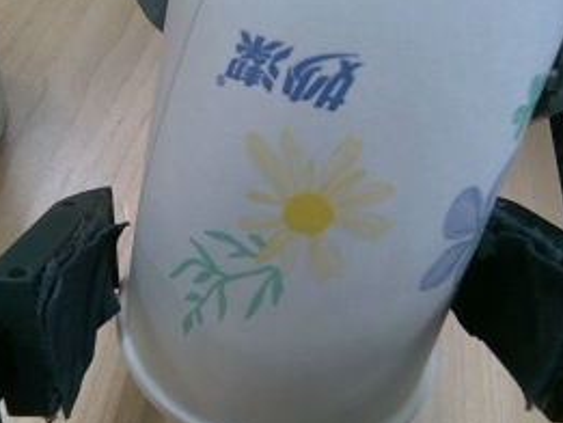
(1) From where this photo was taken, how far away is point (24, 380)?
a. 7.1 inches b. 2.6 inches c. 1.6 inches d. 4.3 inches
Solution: b
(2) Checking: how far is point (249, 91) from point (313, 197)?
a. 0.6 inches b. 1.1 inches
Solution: a
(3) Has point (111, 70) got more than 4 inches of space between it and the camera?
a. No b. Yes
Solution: b
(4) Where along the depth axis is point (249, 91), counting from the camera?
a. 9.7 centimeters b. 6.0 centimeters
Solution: b
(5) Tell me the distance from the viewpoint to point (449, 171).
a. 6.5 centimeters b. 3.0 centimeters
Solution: a
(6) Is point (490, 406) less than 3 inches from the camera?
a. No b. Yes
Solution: a
